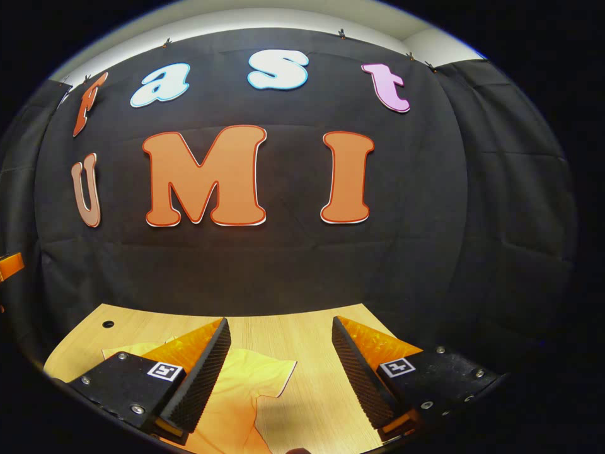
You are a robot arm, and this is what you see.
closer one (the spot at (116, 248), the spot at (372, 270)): The spot at (116, 248).
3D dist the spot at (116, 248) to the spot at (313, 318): 0.735 metres.
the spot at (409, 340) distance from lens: 0.790 metres.
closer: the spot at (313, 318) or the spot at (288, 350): The spot at (288, 350).
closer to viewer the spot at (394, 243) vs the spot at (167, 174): The spot at (167, 174).
